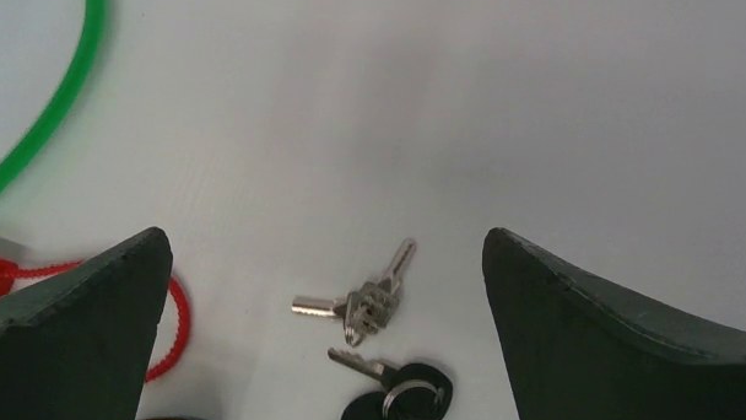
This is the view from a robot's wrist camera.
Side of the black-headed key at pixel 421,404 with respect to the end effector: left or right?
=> right
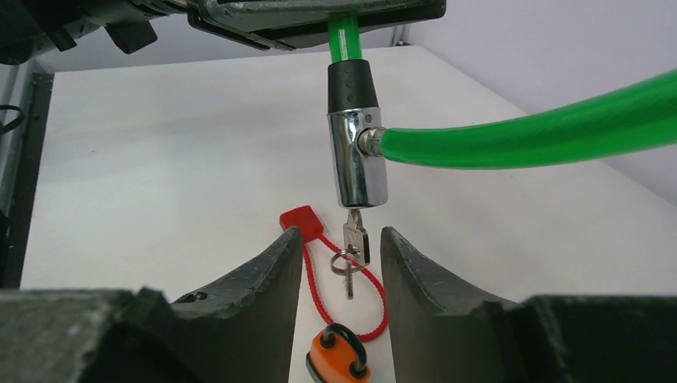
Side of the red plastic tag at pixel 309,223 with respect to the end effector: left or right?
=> left
